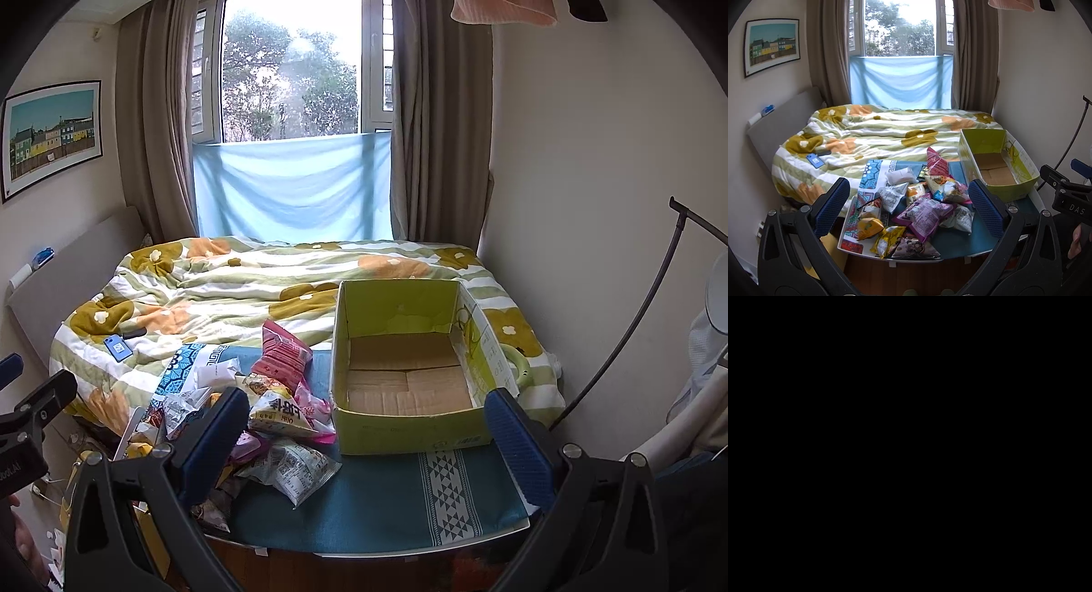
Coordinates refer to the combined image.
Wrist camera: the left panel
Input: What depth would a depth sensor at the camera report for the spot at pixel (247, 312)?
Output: 94.7cm
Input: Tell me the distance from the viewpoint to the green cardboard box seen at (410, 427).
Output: 30.6cm
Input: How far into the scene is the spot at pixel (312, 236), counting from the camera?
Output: 163.2cm
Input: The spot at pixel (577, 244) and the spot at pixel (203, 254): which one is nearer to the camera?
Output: The spot at pixel (577, 244)
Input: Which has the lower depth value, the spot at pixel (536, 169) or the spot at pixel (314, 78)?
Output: The spot at pixel (536, 169)
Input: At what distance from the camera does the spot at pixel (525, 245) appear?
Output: 104.2cm
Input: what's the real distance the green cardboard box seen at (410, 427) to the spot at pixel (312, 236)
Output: 149.5cm
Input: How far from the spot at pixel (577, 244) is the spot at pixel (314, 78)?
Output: 151.2cm
